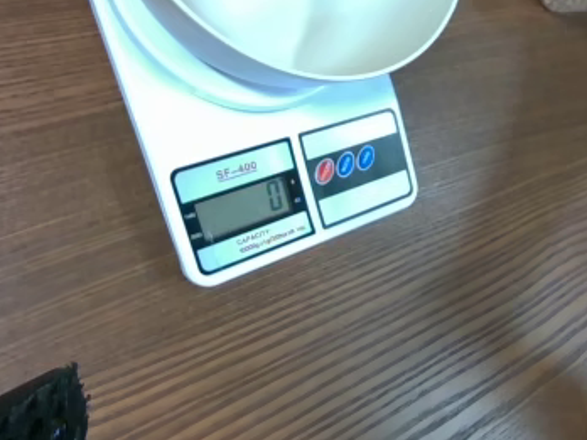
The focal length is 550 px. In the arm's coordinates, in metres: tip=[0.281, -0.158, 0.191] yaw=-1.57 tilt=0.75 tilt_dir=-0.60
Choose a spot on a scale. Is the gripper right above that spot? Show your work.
Scale: pixel (277, 164)
Spot straight below the gripper: (160, 324)
Gap right in the picture ≈ 0.051 m
Gap up in the picture ≈ 0.084 m
Picture right, in the arm's axes = (cos(yaw), sin(yaw)) = (cos(-1.57), sin(-1.57)) = (0.001, -1.000)
Picture up, in the arm's axes = (-sin(yaw), cos(yaw)) = (1.000, 0.001)
Move = gap right × picture right + gap up × picture up = 0.051 × (0.001, -1.000) + 0.084 × (1.000, 0.001) = (0.084, -0.051) m
Goal = tip + move = (0.281, -0.158) + (0.084, -0.051) = (0.365, -0.209) m
Distance to move = √(0.084² + (-0.051)²) = 0.098 m
Lined up (within 0.02 m)? 0.098 ≥ 0.02, so no
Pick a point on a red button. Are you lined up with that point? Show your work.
Red button: pixel (326, 167)
Spot straight below the gripper: (160, 324)
Gap right in the picture ≈ 0.081 m
Gap up in the picture ≈ 0.085 m
Picture right, in the arm's axes = (cos(yaw), sin(yaw)) = (cos(-1.57), sin(-1.57)) = (0.001, -1.000)
Picture up, in the arm's axes = (-sin(yaw), cos(yaw)) = (1.000, 0.001)
Move = gap right × picture right + gap up × picture up = 0.081 × (0.001, -1.000) + 0.085 × (1.000, 0.001) = (0.085, -0.081) m
Goal = tip + move = (0.281, -0.158) + (0.085, -0.081) = (0.366, -0.239) m
Distance to move = √(0.085² + (-0.081)²) = 0.117 m
Lined up (within 0.02 m)? 0.117 ≥ 0.02, so no
